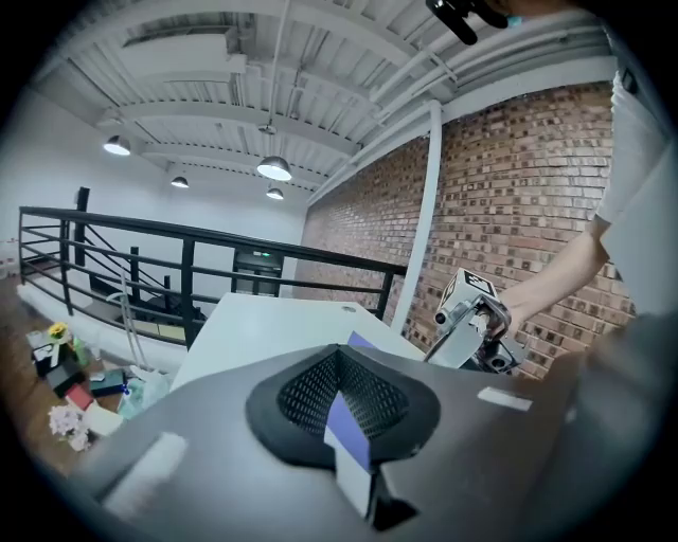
### depth of the spot at (335, 121)
a) 2.00m b) 0.99m
a

### depth of the spot at (269, 202)
a) 2.95m b) 4.94m
b

### depth of the spot at (212, 200)
a) 1.36m b) 2.38m c) 4.17m d) 0.77m
c

